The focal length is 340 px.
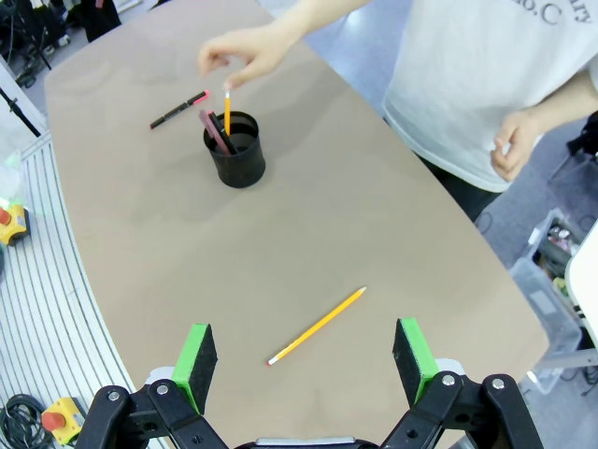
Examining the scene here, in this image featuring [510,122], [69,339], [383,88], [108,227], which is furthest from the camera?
[383,88]

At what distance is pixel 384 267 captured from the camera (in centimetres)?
50.4

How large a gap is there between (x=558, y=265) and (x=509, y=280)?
3.749ft

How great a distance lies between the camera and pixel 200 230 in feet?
1.728

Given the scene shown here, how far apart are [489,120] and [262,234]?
1.453 ft

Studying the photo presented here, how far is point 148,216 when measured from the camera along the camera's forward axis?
1.760 ft

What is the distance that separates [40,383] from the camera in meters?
0.550

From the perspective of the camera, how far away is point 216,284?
49.7 centimetres

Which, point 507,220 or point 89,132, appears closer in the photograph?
point 89,132

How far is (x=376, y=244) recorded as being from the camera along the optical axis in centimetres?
51.6

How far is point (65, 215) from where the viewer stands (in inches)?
26.78

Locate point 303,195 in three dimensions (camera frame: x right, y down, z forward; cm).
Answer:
(0.6, -6.1, 54.7)

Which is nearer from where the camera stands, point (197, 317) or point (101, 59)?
point (197, 317)

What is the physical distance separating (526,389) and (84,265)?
1.799 m

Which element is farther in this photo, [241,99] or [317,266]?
[241,99]

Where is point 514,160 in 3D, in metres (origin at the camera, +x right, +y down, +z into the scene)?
(0.326, -0.110, 0.435)

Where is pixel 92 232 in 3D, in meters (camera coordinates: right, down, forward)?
(-0.369, -0.001, 0.527)

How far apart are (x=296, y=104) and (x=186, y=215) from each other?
11.45 inches

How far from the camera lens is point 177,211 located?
539 millimetres

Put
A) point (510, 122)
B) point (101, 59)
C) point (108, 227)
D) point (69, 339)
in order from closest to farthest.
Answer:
point (510, 122)
point (108, 227)
point (69, 339)
point (101, 59)

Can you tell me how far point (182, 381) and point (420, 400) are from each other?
8.3cm

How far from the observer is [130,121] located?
60.9 cm

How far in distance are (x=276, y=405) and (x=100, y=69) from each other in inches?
32.65
